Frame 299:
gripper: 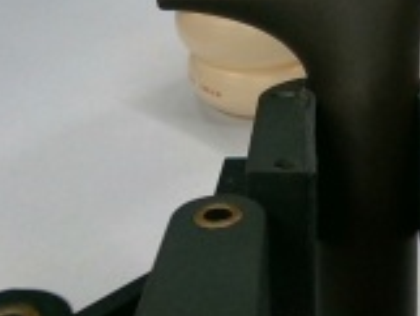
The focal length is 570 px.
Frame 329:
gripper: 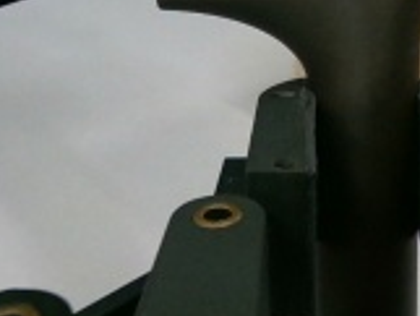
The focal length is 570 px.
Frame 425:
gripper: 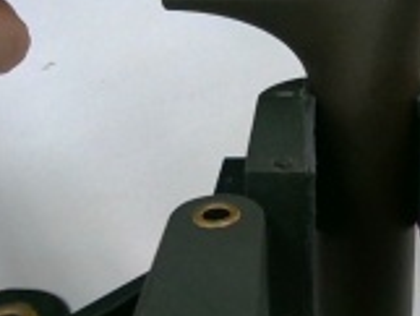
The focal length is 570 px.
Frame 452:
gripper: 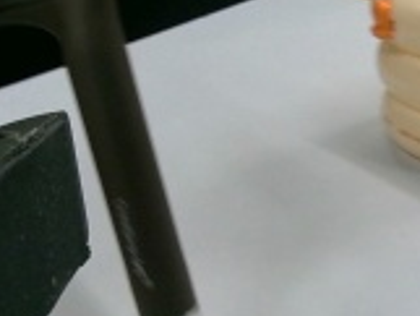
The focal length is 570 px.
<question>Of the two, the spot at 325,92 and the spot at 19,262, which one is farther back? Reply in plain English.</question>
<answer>The spot at 325,92, it's more distant.</answer>
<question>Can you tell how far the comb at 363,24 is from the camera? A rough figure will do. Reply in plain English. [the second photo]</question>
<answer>I'd estimate 82 mm.</answer>
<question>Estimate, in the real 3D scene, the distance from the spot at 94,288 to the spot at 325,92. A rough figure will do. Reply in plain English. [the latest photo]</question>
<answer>It comes to 215 mm.</answer>
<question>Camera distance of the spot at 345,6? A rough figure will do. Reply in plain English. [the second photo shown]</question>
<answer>Estimated at 82 mm.</answer>
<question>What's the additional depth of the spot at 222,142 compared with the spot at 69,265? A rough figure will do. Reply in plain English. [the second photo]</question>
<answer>Just about 54 mm.</answer>
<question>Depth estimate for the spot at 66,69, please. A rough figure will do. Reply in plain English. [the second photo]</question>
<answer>I'd say 432 mm.</answer>
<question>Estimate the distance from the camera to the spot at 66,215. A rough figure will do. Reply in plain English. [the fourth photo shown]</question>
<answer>The camera is 91 mm from the spot at 66,215.</answer>
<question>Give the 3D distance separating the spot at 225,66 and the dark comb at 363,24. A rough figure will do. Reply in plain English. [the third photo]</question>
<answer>I'd say 262 mm.</answer>
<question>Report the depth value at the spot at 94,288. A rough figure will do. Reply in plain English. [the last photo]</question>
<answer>289 mm or so.</answer>
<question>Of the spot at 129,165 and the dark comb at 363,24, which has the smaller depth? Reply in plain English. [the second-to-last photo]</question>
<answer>The dark comb at 363,24 is closest.</answer>
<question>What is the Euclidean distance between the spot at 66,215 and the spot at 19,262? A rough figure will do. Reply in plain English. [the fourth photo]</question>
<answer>Around 13 mm.</answer>
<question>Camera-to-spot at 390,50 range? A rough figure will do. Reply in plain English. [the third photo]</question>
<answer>Roughly 85 mm.</answer>
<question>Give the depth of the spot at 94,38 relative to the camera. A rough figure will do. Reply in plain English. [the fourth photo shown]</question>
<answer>The camera is 171 mm from the spot at 94,38.</answer>
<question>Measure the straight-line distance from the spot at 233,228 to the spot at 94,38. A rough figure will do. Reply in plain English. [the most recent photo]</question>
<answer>roughly 155 mm</answer>
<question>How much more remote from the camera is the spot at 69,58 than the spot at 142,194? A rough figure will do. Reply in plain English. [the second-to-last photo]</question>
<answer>Roughly 99 mm.</answer>
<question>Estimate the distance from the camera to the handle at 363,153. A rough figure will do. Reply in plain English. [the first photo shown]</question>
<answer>Roughly 90 mm.</answer>
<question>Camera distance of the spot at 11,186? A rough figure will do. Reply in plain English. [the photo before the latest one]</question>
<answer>It's about 267 mm away.</answer>
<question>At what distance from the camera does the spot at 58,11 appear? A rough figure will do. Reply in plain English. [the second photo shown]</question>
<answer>Roughly 528 mm.</answer>
